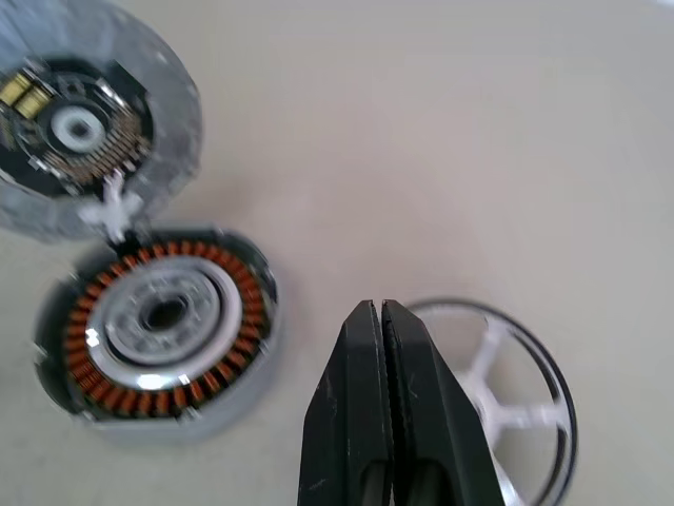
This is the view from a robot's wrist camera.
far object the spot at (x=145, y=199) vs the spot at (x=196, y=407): the spot at (x=145, y=199)
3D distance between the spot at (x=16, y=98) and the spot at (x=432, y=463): 167 mm
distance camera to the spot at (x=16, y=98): 140 mm
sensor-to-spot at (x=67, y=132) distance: 153 mm
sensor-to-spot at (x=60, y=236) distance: 164 mm
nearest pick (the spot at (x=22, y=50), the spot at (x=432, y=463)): the spot at (x=432, y=463)
